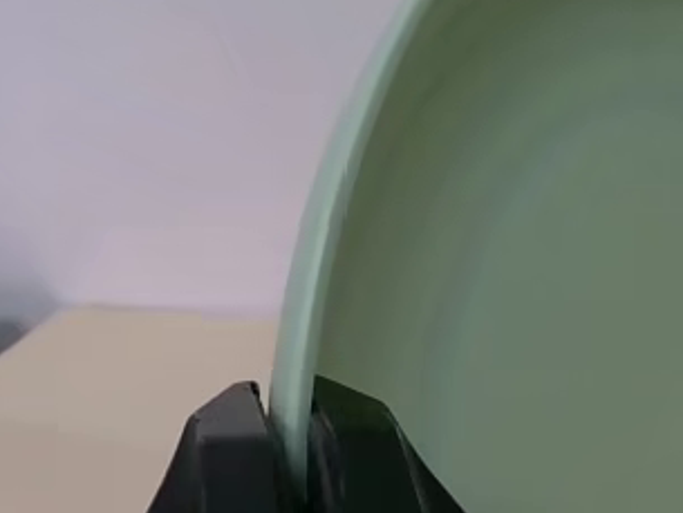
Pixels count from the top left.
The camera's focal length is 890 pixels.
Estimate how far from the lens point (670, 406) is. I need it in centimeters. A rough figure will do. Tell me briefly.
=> It's roughly 15 centimeters from the lens.
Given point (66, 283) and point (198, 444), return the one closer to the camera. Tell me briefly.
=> Point (198, 444) is nearer the lens.
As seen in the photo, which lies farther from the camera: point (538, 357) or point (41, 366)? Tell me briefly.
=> point (41, 366)
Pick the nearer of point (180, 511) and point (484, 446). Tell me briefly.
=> Point (180, 511), it seems.
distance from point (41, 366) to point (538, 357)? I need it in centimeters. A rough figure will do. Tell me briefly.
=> About 68 centimeters, straight-line.
